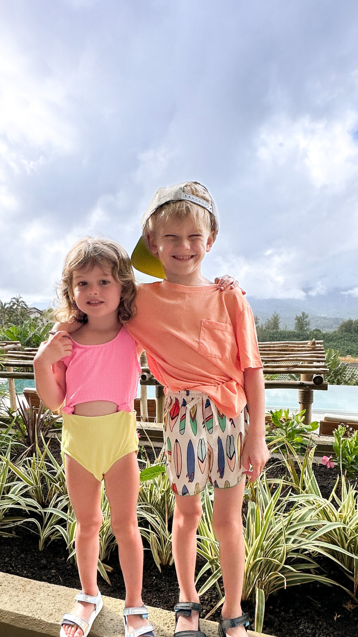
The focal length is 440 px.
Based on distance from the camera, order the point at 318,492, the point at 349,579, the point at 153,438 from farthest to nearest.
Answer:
the point at 153,438 → the point at 318,492 → the point at 349,579

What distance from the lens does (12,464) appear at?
1876mm

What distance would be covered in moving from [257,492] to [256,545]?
351mm

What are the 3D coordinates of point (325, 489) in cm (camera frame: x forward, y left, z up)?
(191, -67, -78)

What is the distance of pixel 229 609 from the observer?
3.43 ft

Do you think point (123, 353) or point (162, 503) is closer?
point (123, 353)

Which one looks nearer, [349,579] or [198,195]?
[198,195]

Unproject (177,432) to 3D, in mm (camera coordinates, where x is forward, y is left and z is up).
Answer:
(1073, 3, -287)

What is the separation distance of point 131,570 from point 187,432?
1.38 feet

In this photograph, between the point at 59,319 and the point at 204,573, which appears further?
the point at 204,573

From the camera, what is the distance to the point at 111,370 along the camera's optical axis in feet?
3.62

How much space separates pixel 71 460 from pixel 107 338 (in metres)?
0.33

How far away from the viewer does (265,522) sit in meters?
1.30

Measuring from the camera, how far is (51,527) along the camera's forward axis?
1.59 meters

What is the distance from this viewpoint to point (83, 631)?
3.40 ft

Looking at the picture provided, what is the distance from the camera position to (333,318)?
64.8 ft

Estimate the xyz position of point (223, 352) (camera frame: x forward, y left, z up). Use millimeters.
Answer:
(1070, -109, -87)

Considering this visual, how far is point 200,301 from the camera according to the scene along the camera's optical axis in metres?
1.08

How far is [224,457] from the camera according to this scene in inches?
41.0

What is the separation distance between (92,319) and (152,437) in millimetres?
1707

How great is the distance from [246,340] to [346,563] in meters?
0.87

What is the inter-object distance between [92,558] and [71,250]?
2.73ft

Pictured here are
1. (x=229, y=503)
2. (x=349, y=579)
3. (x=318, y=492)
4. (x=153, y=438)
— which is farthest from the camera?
(x=153, y=438)
